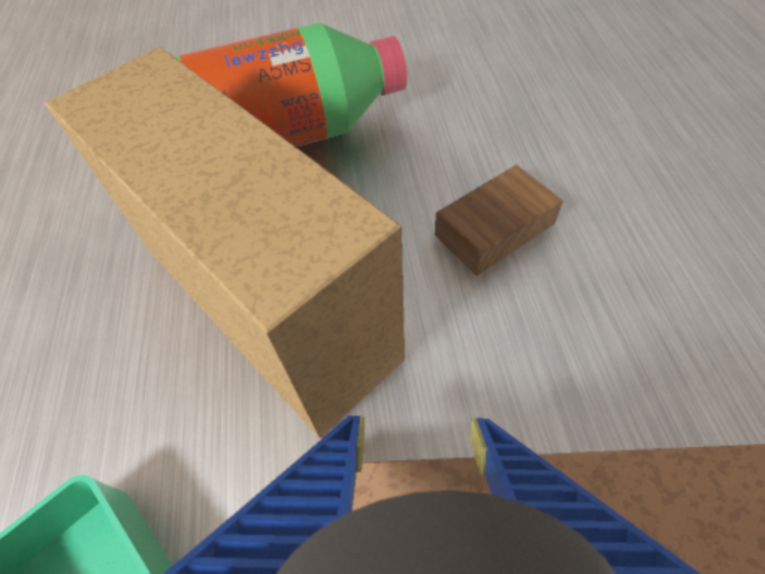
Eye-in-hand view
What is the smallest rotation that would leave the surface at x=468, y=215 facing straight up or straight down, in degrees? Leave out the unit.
0

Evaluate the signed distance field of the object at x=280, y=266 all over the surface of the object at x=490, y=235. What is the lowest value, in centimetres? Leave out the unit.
6

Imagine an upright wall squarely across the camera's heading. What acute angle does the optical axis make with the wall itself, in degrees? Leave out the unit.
34

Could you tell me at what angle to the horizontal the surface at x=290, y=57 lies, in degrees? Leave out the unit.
25

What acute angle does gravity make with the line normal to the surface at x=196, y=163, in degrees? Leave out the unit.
0

